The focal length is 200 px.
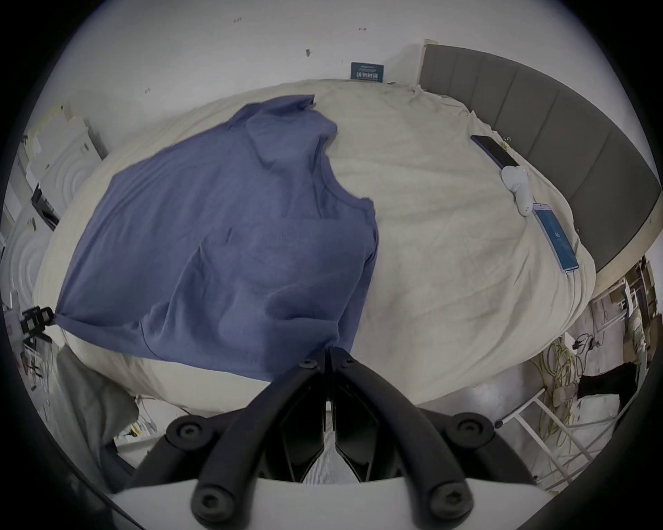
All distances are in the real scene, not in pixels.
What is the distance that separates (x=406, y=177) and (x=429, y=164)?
0.07 m

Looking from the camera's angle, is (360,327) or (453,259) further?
(453,259)

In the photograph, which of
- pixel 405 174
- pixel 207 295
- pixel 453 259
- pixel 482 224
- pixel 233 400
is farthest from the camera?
pixel 405 174

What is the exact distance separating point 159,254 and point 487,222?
1.425ft

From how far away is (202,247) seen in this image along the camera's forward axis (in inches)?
7.00

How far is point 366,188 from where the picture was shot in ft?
0.77

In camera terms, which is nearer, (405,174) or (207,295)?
(207,295)

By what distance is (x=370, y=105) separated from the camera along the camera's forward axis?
406 millimetres

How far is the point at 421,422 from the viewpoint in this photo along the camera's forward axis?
44 mm

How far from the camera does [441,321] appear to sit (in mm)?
154

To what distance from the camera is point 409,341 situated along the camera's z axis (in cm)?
14.8

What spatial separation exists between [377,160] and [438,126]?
0.27 meters

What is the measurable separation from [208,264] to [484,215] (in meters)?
0.35

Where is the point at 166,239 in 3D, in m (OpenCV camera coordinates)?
(-0.216, -0.034, 0.196)

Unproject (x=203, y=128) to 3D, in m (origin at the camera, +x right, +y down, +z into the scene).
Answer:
(-0.350, -0.376, 0.373)

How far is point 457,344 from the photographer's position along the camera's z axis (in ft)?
0.47

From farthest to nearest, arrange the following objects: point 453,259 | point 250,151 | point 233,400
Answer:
point 250,151
point 453,259
point 233,400

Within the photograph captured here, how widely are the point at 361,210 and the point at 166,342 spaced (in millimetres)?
241

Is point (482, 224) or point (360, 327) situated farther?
point (482, 224)

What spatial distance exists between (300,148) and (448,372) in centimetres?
31.5

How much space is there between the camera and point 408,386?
0.13 metres

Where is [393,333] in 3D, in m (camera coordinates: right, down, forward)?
(0.051, 0.057, 0.152)

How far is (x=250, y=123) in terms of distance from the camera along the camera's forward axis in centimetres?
30.2
